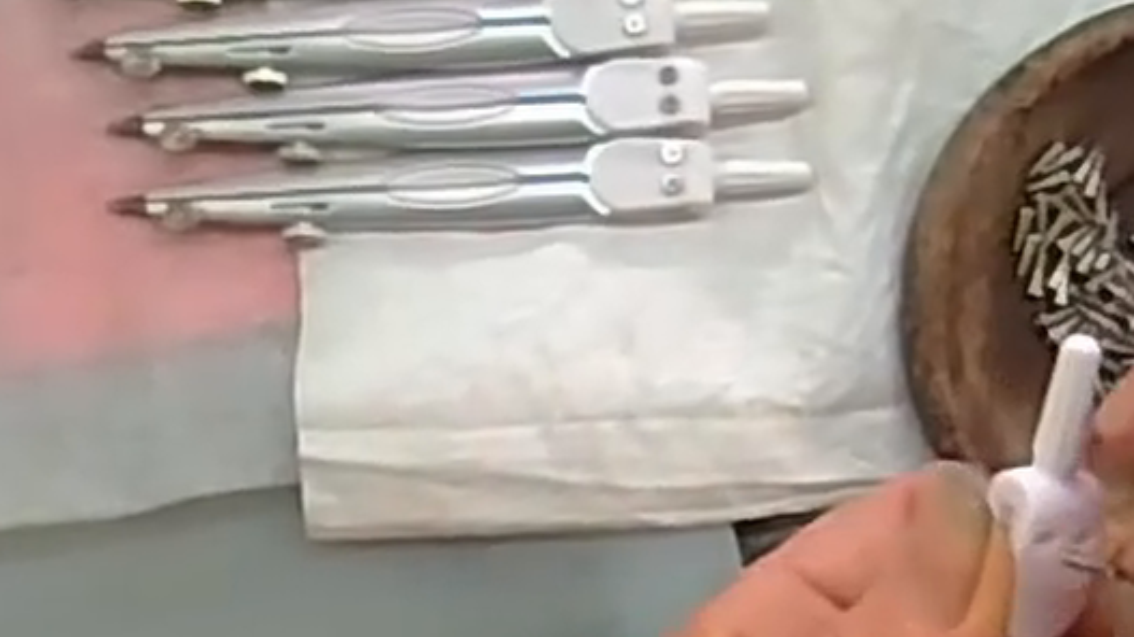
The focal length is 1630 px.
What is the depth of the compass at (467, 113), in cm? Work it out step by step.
Edges: (158, 148), (806, 82)
True size ≈ 12.5 cm
Size in pixels = √((806 - 158)² + (148 - 82)²) = 651 px
Distance = focal length × true size / size in pixels = 1630 × 12.5 / 651 = 31.3 cm
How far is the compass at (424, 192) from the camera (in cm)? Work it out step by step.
Edges: (122, 214), (814, 170)
True size ≈ 13.3 cm
Size in pixels = √((814 - 122)² + (214 - 170)²) = 693 px
Distance = focal length × true size / size in pixels = 1630 × 13.3 / 693 = 31.3 cm
